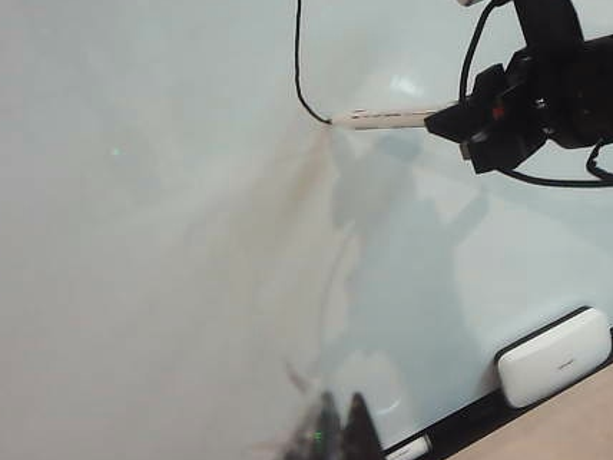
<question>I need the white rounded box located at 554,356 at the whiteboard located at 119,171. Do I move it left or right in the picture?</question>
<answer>Left.</answer>
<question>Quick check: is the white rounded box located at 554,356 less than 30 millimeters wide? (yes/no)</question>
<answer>No.</answer>
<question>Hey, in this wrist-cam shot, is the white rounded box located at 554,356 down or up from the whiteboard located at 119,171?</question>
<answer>Down.</answer>
